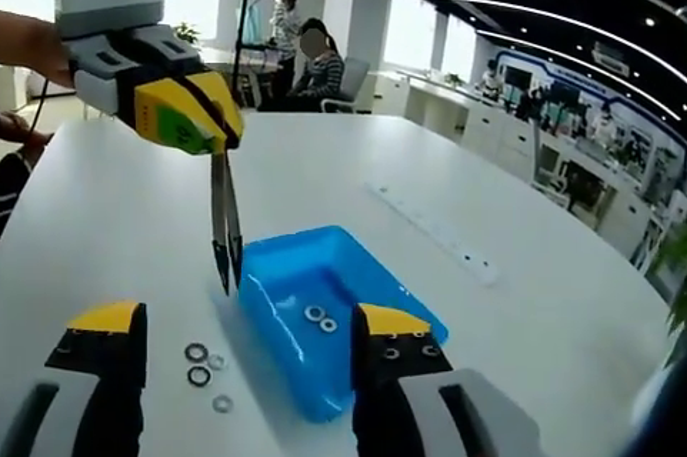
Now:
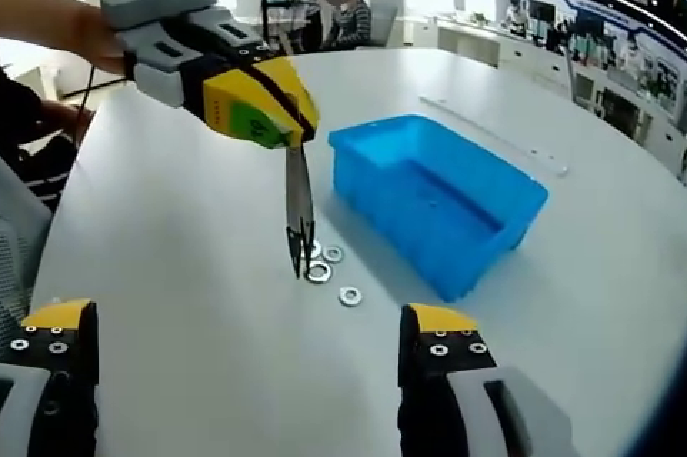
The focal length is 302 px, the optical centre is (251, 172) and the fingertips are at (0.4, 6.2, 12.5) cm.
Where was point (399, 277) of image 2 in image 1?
[272, 393]
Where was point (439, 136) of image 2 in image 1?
[352, 253]
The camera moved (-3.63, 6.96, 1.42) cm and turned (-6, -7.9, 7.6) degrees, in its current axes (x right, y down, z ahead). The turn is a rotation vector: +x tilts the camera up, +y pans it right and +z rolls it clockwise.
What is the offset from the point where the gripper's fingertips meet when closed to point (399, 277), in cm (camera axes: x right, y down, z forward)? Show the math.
Match in image 1: (272, 393)
Lens distortion: too large to triangulate
Estimated depth ≈ 17.7 cm
Right of the camera ≈ 9.9 cm
Down from the camera ≈ 7.1 cm
From the fingertips = (right, down, depth) - fingertips = (9.9, 7.1, 17.7) - (0.4, 6.2, 12.5) = (9.5, 0.9, 5.2) cm
Is that point where the fingertips would close? no
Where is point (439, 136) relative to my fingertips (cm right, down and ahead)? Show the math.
Match in image 1: (352, 253)
Lens distortion: too large to triangulate
Estimated depth ≈ 25.5 cm
Right of the camera ≈ 18.4 cm
Down from the camera ≈ -3.5 cm
From the fingertips = (right, down, depth) - fingertips = (18.4, -3.5, 25.5) - (0.4, 6.2, 12.5) = (18.0, -9.7, 13.0) cm
Is that point where the fingertips would close? no
